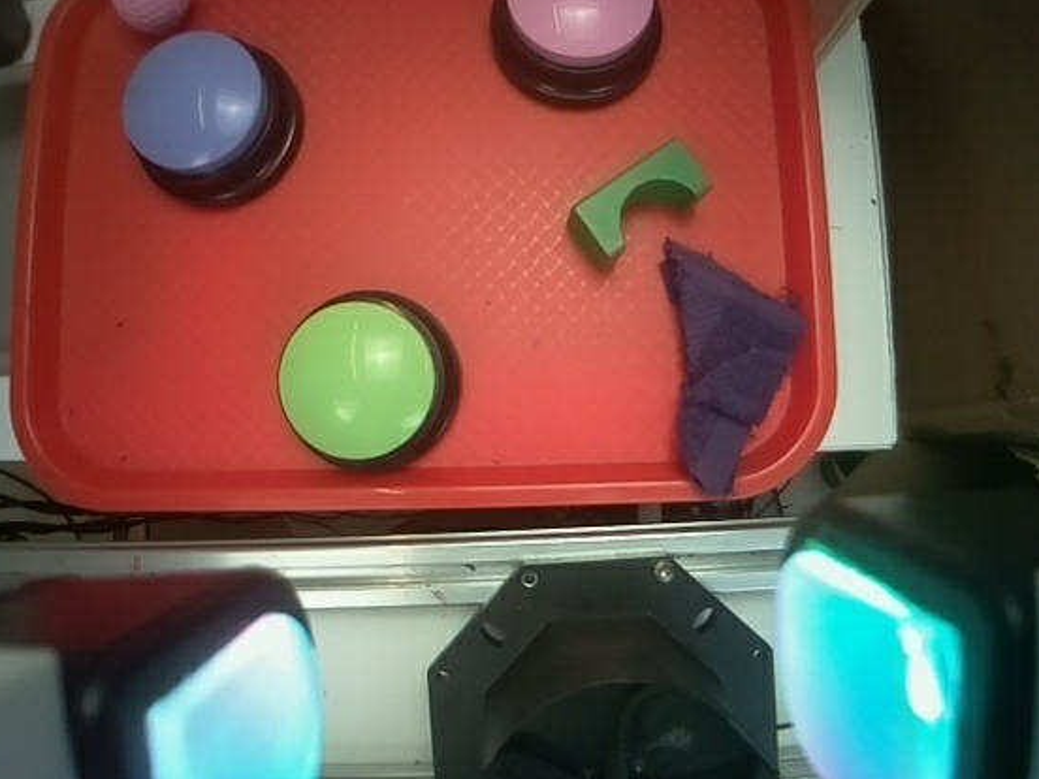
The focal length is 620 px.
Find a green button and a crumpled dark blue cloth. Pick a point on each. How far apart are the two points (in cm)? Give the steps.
Green button: at (362, 379), depth ≈ 27.1 cm
Crumpled dark blue cloth: at (731, 365), depth ≈ 28.8 cm
Difference in the image plane ≈ 16.6 cm
Depth difference = 28.8 − 27.1 = 1.7 cm
Straight-line distance = √(difference in the image plane² + depth difference²) = √(16.6² + 1.7²) = 16.7 cm
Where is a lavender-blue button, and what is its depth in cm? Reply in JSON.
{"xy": [196, 100], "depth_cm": 27.8}
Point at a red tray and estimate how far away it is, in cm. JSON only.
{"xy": [57, 262], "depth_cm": 30.1}
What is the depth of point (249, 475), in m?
0.30
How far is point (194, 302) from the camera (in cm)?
30.4
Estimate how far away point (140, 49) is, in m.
0.31
